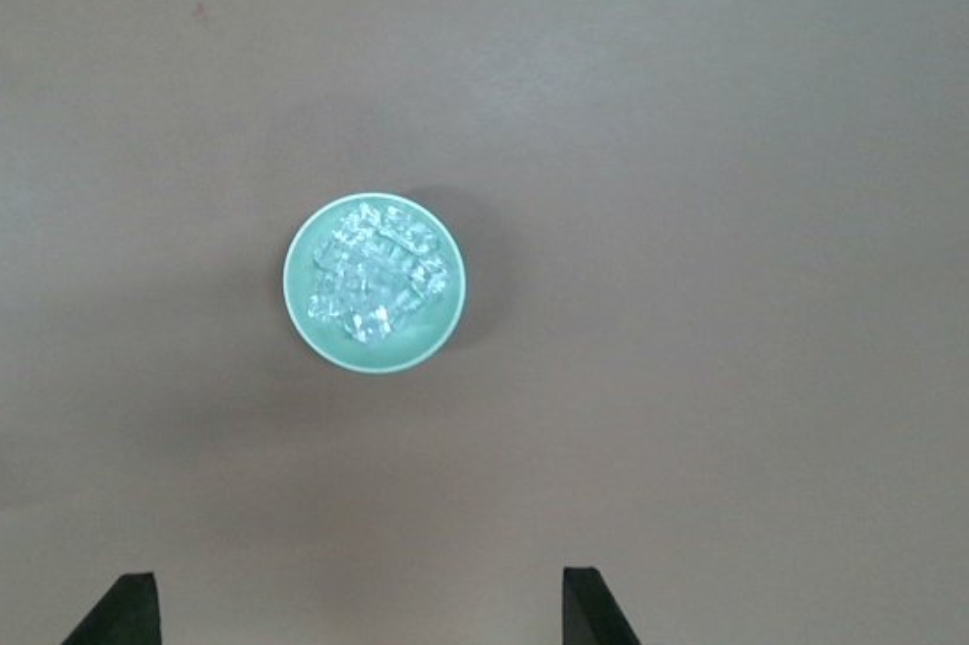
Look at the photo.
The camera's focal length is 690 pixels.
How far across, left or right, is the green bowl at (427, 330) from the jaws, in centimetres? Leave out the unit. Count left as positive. -3
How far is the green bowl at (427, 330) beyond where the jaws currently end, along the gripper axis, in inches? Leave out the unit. 14
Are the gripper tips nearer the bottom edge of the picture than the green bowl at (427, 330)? yes
